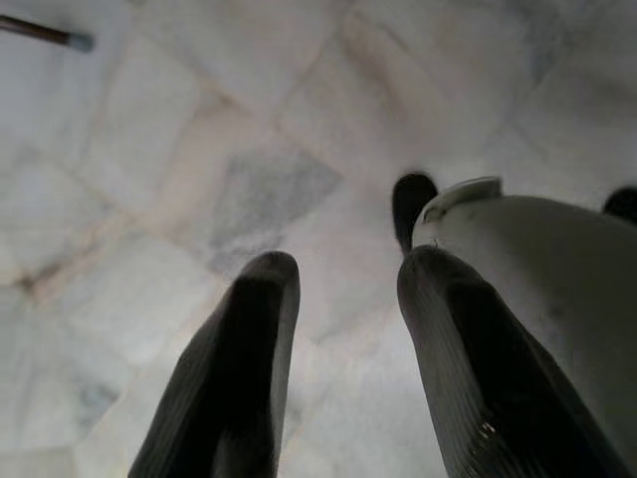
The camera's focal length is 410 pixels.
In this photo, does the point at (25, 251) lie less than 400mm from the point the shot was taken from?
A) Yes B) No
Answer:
B)
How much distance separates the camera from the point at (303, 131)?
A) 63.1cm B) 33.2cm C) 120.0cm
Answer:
A)
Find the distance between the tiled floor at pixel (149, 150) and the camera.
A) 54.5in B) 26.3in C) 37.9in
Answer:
B)
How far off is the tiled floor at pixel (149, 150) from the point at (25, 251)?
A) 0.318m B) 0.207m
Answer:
A)
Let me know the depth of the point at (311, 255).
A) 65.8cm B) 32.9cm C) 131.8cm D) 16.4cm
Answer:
A)
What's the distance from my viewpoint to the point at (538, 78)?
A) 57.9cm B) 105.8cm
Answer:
A)
